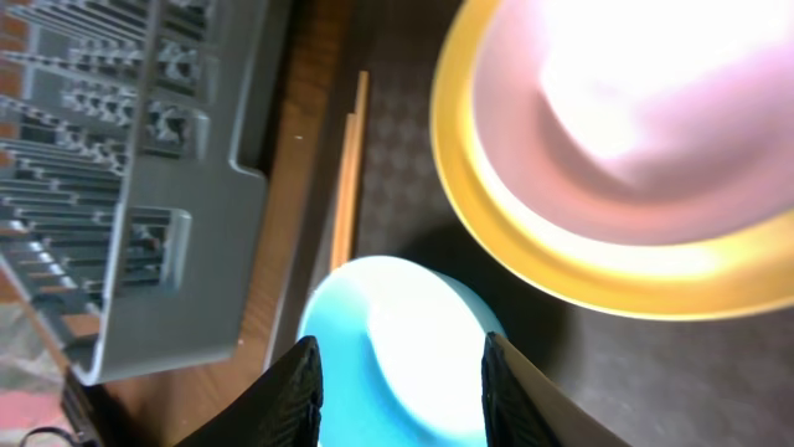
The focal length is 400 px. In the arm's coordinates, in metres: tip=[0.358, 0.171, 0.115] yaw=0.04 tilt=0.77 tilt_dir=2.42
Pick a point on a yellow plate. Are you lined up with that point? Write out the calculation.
Yellow plate: at (723, 277)
Spot straight below the gripper: (538, 309)
Gap right in the image ~ 0.070 m
Gap up in the image ~ 0.019 m
Image right, in the arm's axes = (cos(yaw), sin(yaw)) = (cos(0.04), sin(0.04)) = (0.999, 0.040)
Image up, in the arm's axes = (-sin(yaw), cos(yaw)) = (-0.040, 0.999)
Move = gap right * image right + gap up * image up = 0.070 * (0.999, 0.040) + 0.019 * (-0.040, 0.999) = (0.069, 0.022) m
New position = tip + move = (0.358, 0.171) + (0.069, 0.022) = (0.427, 0.193) m
Distance to move = sqrt(0.069**2 + 0.022**2) = 0.072 m
Lined up (within 0.02 m)? 0.072 >= 0.02, so no
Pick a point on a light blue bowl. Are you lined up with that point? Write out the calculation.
Light blue bowl: at (381, 293)
Spot straight below the gripper: (538, 309)
Gap right in the image ~ -0.086 m
Gap up in the image ~ 0.003 m
Image right, in the arm's axes = (cos(yaw), sin(yaw)) = (cos(0.04), sin(0.04)) = (0.999, 0.040)
Image up, in the arm's axes = (-sin(yaw), cos(yaw)) = (-0.040, 0.999)
Move = gap right * image right + gap up * image up = -0.086 * (0.999, 0.040) + 0.003 * (-0.040, 0.999) = (-0.086, 0.000) m
New position = tip + move = (0.358, 0.171) + (-0.086, 0.000) = (0.272, 0.171) m
Distance to move = sqrt((-0.086)**2 + 0.000**2) = 0.086 m
Lined up (within 0.02 m)? 0.086 >= 0.02, so no
